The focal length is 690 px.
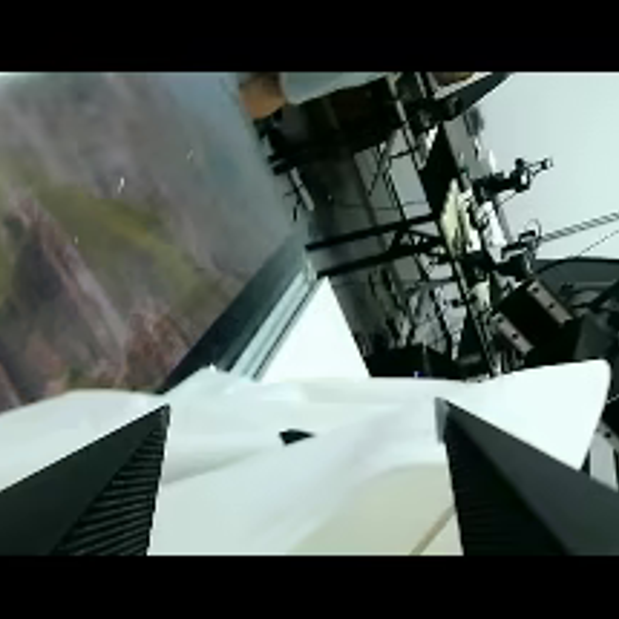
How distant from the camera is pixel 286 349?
1.014 metres

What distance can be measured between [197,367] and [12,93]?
0.346 metres

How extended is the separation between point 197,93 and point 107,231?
338mm

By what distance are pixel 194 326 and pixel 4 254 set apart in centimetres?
27.2

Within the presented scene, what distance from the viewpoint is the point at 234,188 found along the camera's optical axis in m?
1.004

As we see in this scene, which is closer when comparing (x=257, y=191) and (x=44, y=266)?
(x=44, y=266)

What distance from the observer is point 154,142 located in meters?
0.841

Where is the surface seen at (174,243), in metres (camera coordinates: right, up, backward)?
(-0.162, 0.079, -0.824)

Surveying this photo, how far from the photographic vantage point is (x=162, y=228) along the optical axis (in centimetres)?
80.9

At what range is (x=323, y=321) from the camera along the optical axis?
1.167 m

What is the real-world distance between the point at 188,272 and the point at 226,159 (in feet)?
0.789

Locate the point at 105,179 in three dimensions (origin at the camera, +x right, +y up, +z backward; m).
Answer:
(-0.219, 0.139, -0.737)

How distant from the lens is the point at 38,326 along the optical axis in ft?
1.965

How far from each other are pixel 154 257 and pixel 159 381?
0.144 metres

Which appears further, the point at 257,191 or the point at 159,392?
the point at 257,191

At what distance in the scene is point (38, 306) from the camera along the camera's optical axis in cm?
60.5

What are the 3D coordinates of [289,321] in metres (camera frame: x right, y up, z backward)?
(-0.031, -0.018, -1.053)

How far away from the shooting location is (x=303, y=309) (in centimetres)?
111.0

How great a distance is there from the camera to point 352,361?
1237mm

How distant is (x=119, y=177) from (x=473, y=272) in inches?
76.03
